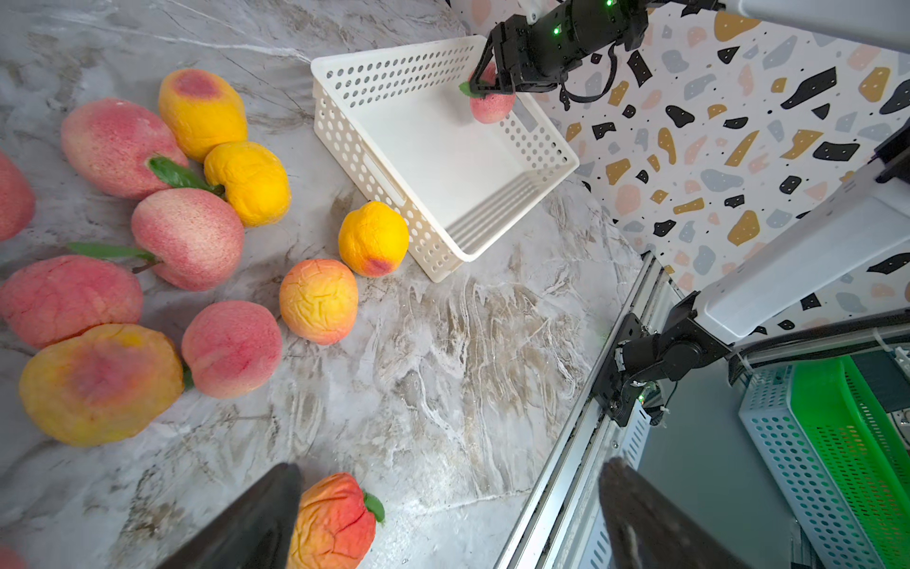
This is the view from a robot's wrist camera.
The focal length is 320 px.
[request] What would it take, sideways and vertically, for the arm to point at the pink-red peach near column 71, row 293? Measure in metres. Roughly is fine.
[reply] Left: 0.24 m, then up: 0.00 m
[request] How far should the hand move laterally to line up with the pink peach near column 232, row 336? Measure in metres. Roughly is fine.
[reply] Left: 0.15 m
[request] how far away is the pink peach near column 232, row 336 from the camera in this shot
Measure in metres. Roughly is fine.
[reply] 0.22 m
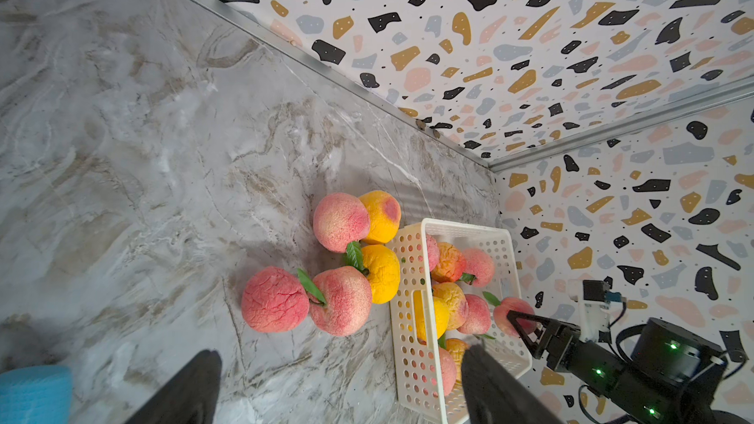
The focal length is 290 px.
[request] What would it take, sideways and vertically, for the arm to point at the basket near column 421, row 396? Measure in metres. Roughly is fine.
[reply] Right: 0.11 m, then down: 0.30 m
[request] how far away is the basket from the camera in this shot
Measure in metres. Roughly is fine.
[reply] 0.38 m
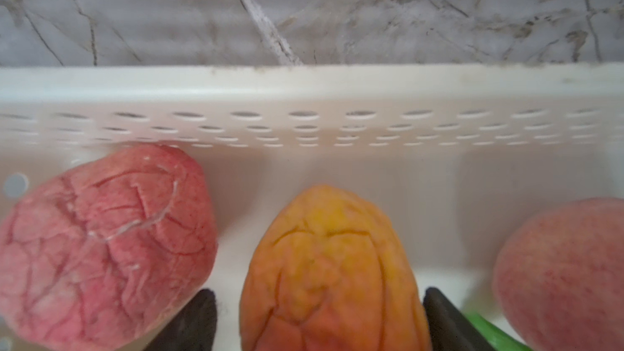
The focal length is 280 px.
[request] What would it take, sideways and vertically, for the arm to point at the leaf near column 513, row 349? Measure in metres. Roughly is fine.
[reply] Right: 0.07 m, then down: 0.03 m
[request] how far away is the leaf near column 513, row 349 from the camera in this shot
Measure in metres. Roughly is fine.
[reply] 0.11 m
